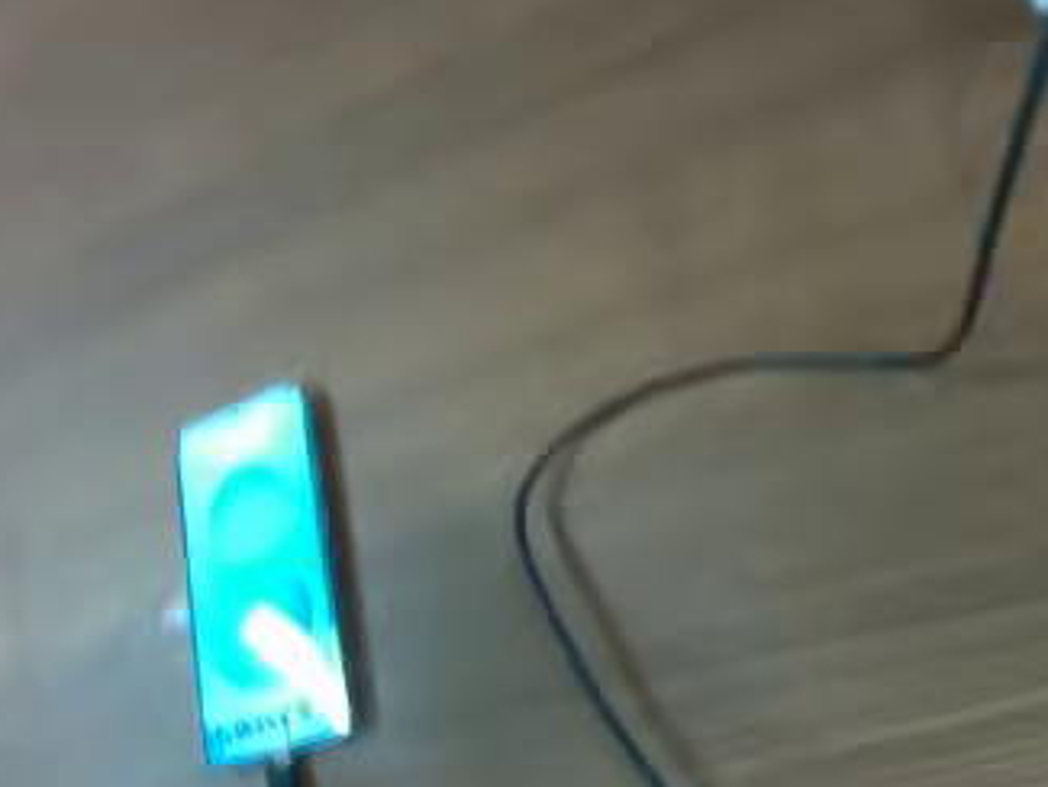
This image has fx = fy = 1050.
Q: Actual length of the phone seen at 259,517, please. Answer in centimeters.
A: about 15.0 cm
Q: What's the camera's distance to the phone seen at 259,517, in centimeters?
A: about 41.9 cm
